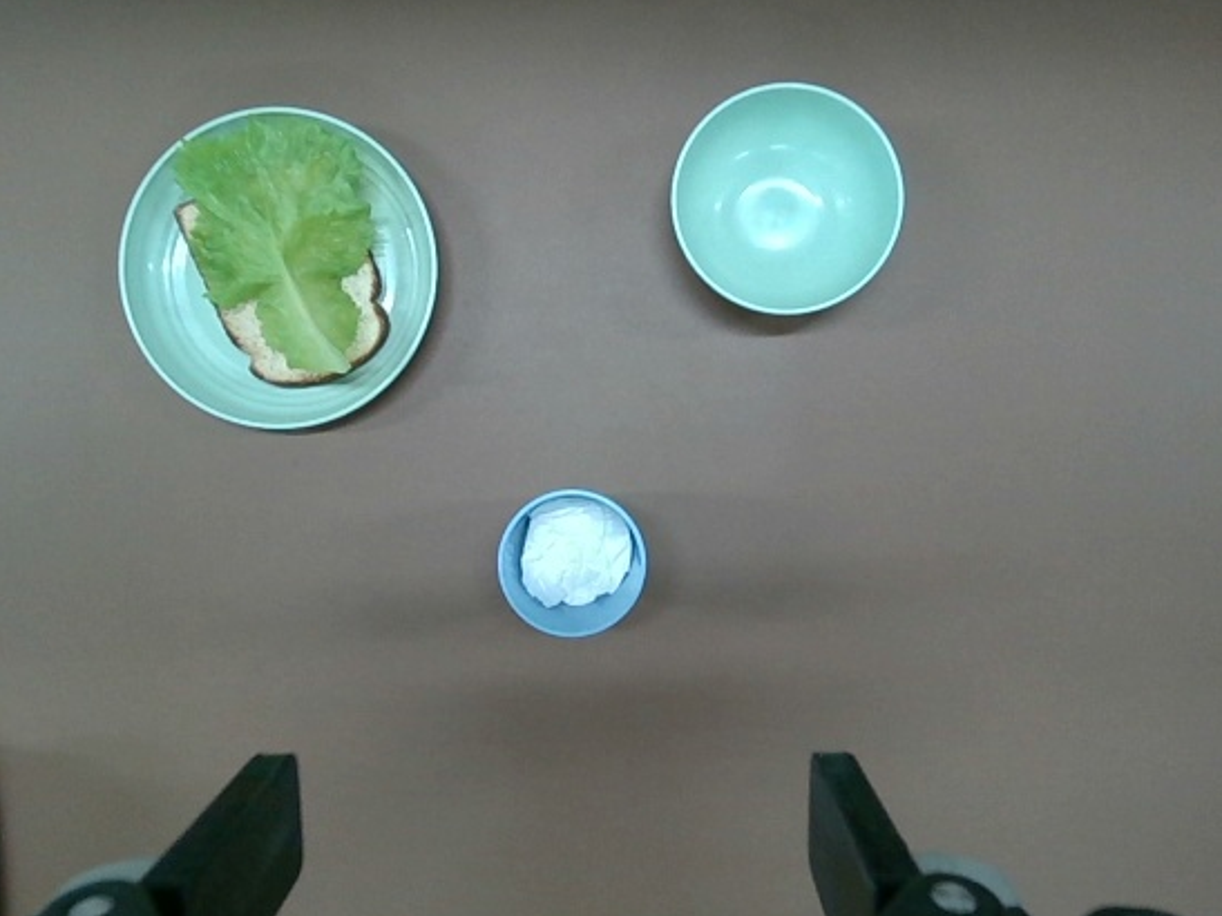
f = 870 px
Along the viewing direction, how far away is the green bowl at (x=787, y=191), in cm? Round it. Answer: I'd estimate 54 centimeters.
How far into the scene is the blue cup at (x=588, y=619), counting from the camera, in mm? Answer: The blue cup at (x=588, y=619) sits about 518 millimeters away.
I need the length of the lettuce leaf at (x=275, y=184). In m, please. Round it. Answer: Roughly 0.16 meters.
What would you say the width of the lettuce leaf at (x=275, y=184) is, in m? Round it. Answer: 0.11 meters
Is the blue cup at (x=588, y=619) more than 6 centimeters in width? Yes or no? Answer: yes
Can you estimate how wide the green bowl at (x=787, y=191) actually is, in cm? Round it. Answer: That'd be about 13 centimeters.
